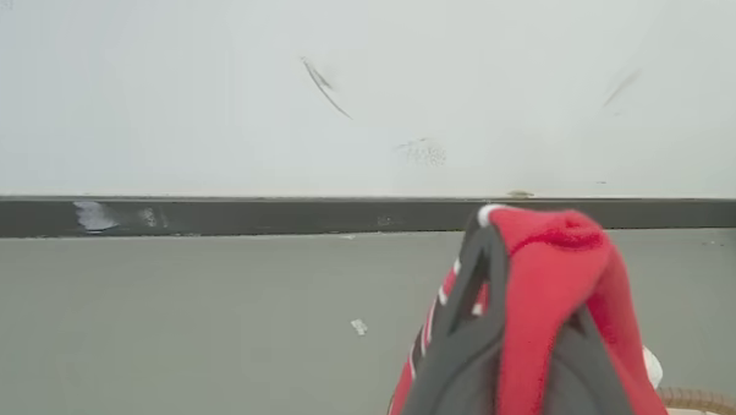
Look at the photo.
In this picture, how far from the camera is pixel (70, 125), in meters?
Looks like 0.513 meters.

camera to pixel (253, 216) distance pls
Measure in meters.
0.585 meters, roughly.

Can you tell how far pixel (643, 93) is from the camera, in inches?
Close to 19.0 inches.

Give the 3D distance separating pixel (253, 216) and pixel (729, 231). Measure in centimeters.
It comes to 50.3 centimeters.

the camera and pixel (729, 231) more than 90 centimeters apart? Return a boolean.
false

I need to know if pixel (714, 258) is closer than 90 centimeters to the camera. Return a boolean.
true

